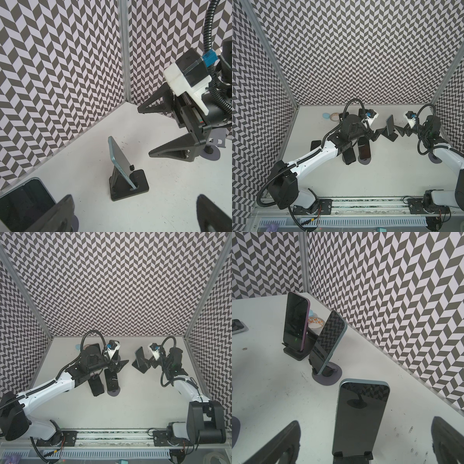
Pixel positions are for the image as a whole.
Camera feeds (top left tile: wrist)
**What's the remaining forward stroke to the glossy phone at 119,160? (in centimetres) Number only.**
17.0

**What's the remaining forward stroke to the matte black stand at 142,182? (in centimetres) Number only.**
22.4

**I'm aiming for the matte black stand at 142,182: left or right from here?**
right

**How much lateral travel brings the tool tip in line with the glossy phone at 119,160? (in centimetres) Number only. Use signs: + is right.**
-2.5

